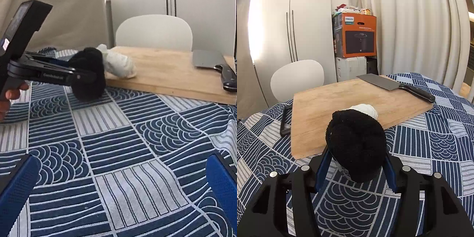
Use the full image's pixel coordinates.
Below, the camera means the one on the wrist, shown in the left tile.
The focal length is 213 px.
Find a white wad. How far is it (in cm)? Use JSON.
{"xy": [120, 64], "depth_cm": 36.8}
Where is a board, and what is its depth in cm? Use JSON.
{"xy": [172, 74], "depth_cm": 40.6}
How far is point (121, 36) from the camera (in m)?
1.050
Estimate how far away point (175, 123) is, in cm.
28.4
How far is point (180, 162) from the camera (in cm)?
21.4
